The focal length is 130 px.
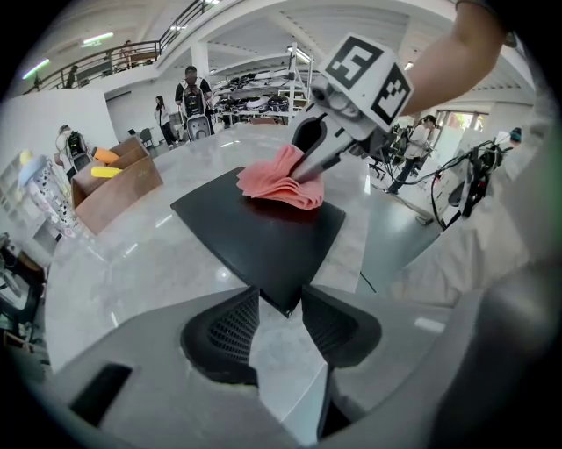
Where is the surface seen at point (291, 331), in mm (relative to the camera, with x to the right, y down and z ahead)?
(9, 95, 94)

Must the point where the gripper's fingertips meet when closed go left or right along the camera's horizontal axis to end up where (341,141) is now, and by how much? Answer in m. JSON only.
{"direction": "right", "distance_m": 0.060}

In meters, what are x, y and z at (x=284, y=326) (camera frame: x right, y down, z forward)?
(0.003, 0.092, 0.097)

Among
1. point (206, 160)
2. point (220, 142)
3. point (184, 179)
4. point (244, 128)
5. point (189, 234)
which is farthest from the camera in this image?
point (244, 128)

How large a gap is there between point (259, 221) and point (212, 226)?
0.06 metres

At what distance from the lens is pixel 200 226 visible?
14.8 cm

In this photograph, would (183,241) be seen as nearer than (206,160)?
Yes

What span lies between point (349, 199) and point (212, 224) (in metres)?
0.23

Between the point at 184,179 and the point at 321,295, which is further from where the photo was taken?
the point at 184,179

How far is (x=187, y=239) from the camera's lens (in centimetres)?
15.0

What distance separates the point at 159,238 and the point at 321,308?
0.21 m

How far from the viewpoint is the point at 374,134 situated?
10.9cm

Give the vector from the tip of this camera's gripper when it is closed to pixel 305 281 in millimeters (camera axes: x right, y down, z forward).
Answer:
(15, 5, 10)

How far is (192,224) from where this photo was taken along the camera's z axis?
14.9 centimetres

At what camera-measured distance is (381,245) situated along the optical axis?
1.30m

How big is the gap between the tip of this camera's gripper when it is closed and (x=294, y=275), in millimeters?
17

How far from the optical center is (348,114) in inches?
4.23

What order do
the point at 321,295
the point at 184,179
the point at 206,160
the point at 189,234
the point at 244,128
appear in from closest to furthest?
the point at 321,295 < the point at 189,234 < the point at 184,179 < the point at 206,160 < the point at 244,128

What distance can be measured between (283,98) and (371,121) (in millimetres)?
2382

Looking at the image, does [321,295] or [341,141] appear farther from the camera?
[341,141]

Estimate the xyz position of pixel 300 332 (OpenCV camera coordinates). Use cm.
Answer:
(1.7, 9.7, 9.4)

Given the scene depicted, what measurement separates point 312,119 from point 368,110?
0.08m

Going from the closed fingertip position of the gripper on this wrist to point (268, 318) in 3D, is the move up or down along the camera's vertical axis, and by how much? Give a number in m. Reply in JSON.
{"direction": "down", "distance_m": 0.033}

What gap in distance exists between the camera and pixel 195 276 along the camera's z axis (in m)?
0.12

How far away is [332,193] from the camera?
0.23 m

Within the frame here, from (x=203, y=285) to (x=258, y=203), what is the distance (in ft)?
0.39

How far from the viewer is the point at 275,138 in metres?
0.49
